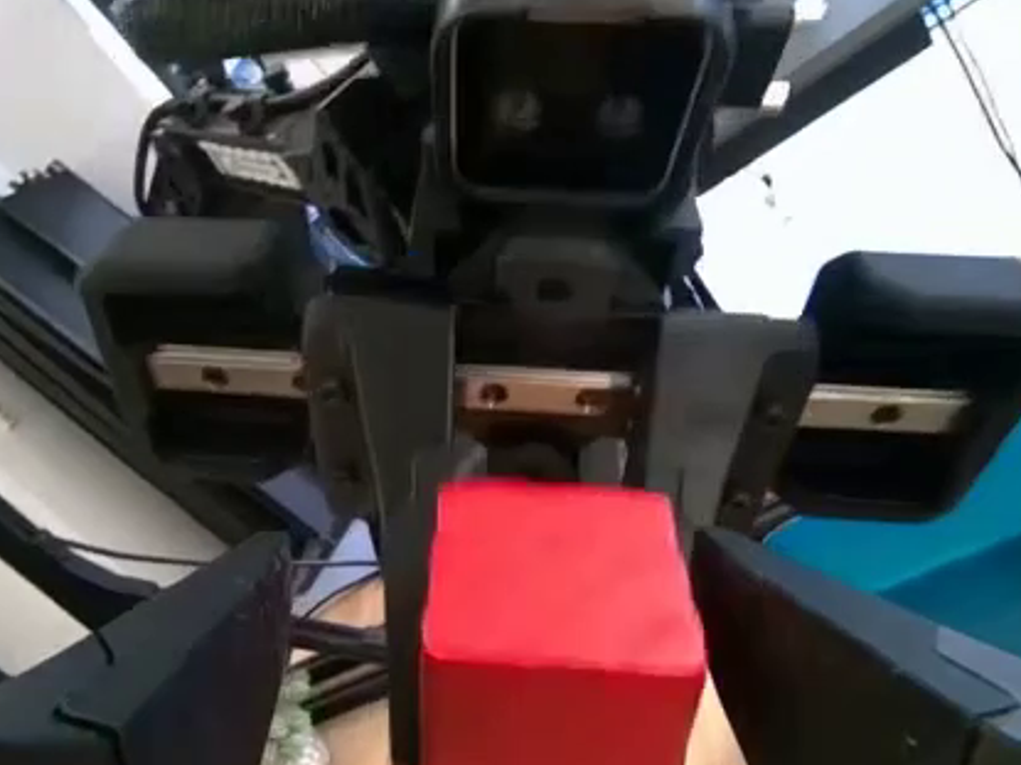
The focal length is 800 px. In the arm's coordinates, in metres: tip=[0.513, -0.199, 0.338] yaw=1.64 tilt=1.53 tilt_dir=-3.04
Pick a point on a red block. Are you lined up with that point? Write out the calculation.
Red block: pixel (564, 633)
Going straight down, the gripper lands at: (498, 564)
Gap right in the picture ≈ 0.006 m
Gap up in the picture ≈ -0.018 m
Picture right, in the arm's axes = (cos(yaw), sin(yaw)) = (cos(1.64), sin(1.64)) = (-0.069, 0.998)
Picture up, in the arm's axes = (-sin(yaw), cos(yaw)) = (-0.998, -0.069)
Move = gap right · picture right + gap up · picture up = 0.006 · (-0.069, 0.998) + (-0.018) · (-0.998, -0.069) = (0.018, 0.007) m
Goal = tip + move = (0.513, -0.199) + (0.018, 0.007) = (0.531, -0.192) m
Length of the move = √(0.018² + 0.007²) = 0.019 m
Lined up (within 0.02 m)? 0.019 < 0.02, so yes
